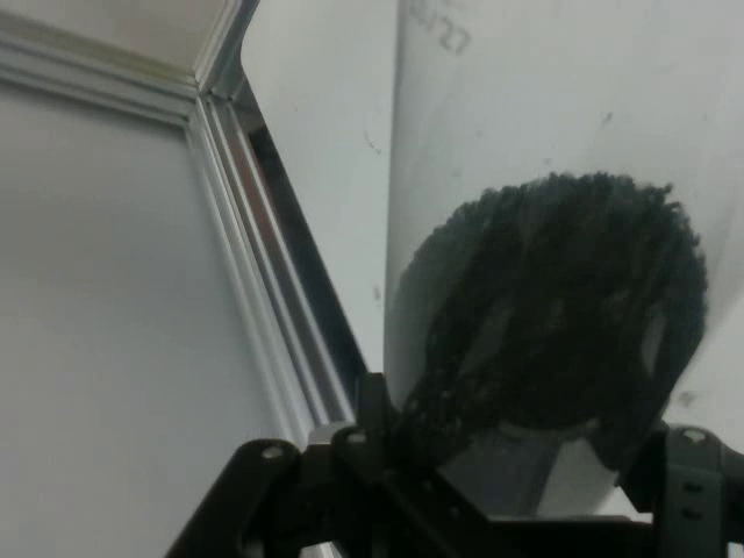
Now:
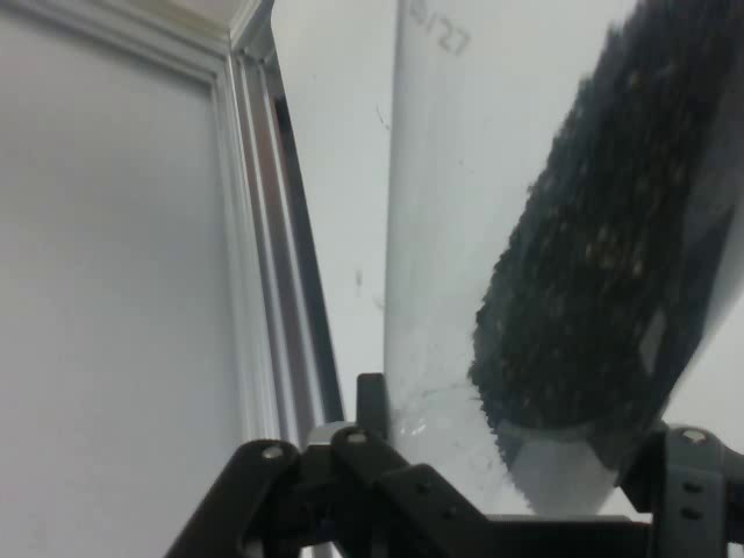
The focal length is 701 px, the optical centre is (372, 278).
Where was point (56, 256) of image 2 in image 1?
[75, 314]
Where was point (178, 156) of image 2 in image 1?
[167, 200]
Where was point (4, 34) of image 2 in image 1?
out of view
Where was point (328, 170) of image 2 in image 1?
[325, 195]
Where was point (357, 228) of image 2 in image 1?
[365, 245]
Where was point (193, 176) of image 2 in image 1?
[184, 217]
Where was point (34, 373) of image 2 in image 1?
[78, 428]
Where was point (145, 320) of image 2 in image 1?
[169, 361]
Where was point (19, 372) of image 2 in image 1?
[64, 429]
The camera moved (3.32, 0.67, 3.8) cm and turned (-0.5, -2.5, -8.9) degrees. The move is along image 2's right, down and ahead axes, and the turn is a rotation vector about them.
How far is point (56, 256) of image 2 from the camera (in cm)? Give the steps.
Match in image 1: (75, 314)
Lens distortion: small
Corrected for the turn = (75, 314) rotated by (0.5, 2.5, 8.9) degrees = (109, 264)
Parallax in x = 109 − 56 = 53 px
Pixels from centre = 109 − 372 = -263 px
Depth = (focal length × move right − pixels from centre × move ahead) / parallax = (701 × 3.32 − (-263) × 3.8) / 53 = (2327.32 − (-999.4)) / 53 = 3326.72 / 53 = 62.8 cm
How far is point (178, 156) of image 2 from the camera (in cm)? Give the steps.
Match in image 1: (167, 200)
Lens distortion: small
Corrected for the turn = (167, 200) rotated by (0.5, 2.5, 8.9) degrees = (214, 167)
Parallax in x = 214 − 178 = 36 px
Pixels from centre = 214 − 372 = -158 px
Depth = (focal length × move right − pixels from centre × move ahead) / parallax = (701 × 3.32 − (-158) × 3.8) / 36 = (2327.32 − (-600.4)) / 36 = 2927.72 / 36 = 81.3 cm
